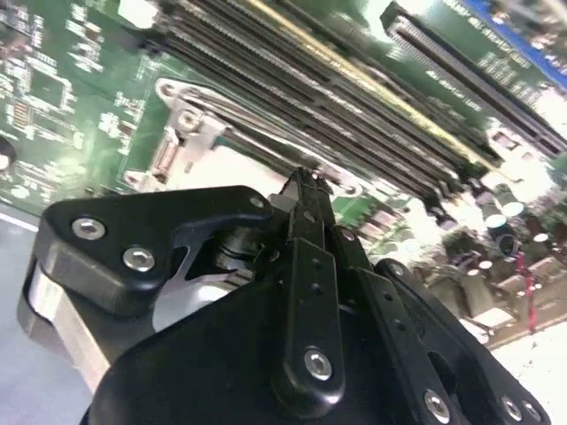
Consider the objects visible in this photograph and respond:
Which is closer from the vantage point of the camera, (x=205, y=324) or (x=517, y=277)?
(x=205, y=324)

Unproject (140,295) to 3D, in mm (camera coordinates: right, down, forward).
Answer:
(-27, 16, 66)

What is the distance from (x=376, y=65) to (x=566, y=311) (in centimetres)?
15.2

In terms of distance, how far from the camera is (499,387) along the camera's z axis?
81 mm

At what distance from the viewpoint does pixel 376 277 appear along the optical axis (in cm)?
9.8

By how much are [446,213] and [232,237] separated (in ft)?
0.343

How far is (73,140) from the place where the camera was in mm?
165

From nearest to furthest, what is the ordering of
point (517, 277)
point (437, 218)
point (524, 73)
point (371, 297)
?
point (371, 297)
point (524, 73)
point (437, 218)
point (517, 277)

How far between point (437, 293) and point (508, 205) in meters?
0.074

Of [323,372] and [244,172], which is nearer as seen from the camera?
[323,372]

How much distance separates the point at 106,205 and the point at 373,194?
0.126 meters

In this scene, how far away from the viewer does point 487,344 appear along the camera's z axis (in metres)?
0.197

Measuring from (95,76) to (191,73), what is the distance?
41 millimetres

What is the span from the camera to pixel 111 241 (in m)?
0.070

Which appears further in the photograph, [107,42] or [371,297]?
[107,42]

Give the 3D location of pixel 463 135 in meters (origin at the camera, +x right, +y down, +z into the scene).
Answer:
(0.076, -0.032, 0.145)

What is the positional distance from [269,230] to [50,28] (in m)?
0.115

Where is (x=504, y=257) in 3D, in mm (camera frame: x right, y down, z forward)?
(110, 23, 173)

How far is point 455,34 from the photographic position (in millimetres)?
121

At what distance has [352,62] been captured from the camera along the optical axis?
0.424 feet

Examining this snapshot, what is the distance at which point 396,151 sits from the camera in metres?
0.153

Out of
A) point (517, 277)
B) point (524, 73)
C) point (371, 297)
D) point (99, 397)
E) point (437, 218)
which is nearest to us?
point (99, 397)

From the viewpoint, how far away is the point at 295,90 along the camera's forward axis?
5.44 inches
